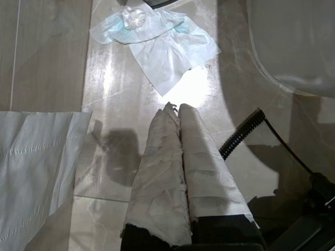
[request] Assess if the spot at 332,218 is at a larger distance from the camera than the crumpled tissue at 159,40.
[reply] no
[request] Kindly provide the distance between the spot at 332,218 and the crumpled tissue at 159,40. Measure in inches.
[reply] 17.8 in
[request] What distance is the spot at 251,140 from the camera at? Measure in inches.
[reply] 23.3 in
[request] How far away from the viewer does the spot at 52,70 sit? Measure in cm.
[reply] 40.9 cm
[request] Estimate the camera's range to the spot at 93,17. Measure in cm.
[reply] 57.5 cm
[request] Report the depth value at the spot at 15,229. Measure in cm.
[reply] 16.2 cm
